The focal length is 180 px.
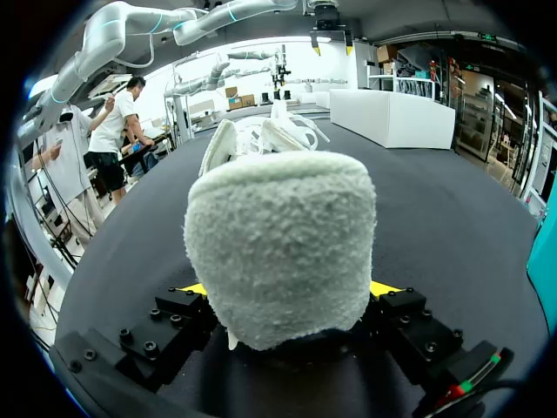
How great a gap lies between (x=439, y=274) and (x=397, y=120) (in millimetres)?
367

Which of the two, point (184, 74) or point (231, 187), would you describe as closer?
point (231, 187)

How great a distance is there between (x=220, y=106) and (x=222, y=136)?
4.571 metres

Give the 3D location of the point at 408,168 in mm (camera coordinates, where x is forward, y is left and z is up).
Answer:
(290, -222, 88)

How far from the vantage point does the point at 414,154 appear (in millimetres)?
351

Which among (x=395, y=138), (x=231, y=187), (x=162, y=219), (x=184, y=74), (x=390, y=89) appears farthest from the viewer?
(x=390, y=89)

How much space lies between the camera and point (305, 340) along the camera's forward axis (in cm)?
6.3

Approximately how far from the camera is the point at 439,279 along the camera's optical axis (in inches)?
4.49

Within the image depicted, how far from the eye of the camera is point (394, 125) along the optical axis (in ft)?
1.127

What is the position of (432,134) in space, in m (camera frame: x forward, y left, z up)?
(0.366, -0.396, 0.226)

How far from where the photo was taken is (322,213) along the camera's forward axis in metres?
0.052

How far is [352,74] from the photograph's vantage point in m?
3.361

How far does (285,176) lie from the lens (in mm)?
51

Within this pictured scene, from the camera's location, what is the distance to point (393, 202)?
209mm

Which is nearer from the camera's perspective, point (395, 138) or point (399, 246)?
point (399, 246)

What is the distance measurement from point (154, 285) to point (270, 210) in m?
0.170

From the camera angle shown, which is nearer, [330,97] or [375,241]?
[375,241]

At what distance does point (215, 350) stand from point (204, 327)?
0.135 feet

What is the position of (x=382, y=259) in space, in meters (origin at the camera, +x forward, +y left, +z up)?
(0.144, -0.080, -0.040)

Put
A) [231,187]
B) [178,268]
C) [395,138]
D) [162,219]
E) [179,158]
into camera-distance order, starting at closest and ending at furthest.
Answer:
[231,187]
[178,268]
[162,219]
[395,138]
[179,158]

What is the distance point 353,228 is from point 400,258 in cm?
12.1

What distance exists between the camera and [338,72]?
326.3cm

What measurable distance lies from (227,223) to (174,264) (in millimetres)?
153
